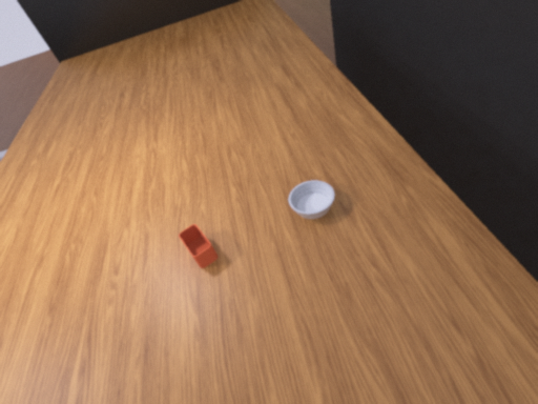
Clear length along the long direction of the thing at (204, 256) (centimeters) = 6.3 centimeters
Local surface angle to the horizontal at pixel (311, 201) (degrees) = 0 degrees
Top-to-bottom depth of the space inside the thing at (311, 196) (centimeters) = 2.1 centimeters
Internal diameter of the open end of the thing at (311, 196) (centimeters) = 7.0 centimeters
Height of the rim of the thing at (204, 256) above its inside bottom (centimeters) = 3.2 centimeters
